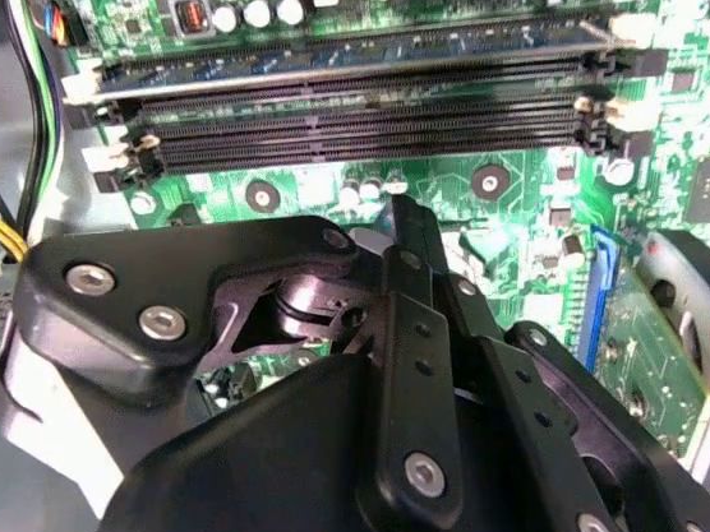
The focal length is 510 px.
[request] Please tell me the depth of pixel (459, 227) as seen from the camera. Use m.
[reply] 0.170
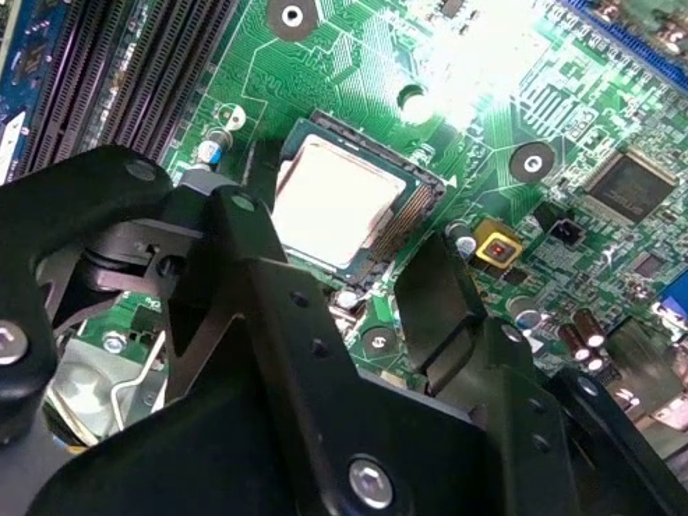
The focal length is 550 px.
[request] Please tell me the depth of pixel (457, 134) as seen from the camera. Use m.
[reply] 0.149
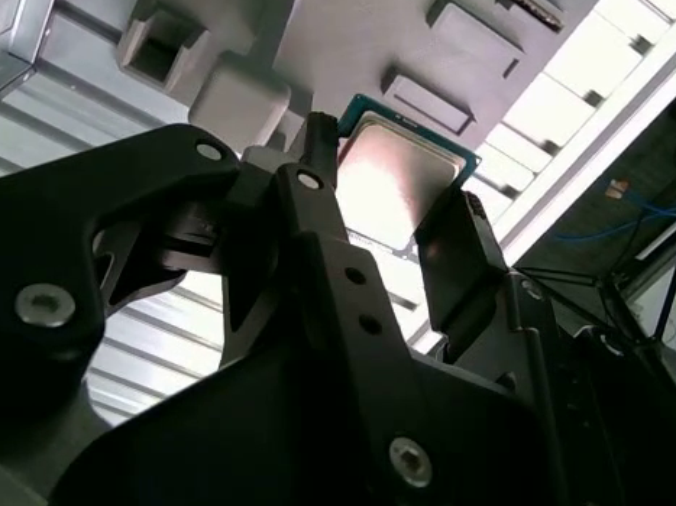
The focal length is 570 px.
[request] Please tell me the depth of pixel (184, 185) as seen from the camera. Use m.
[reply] 0.098
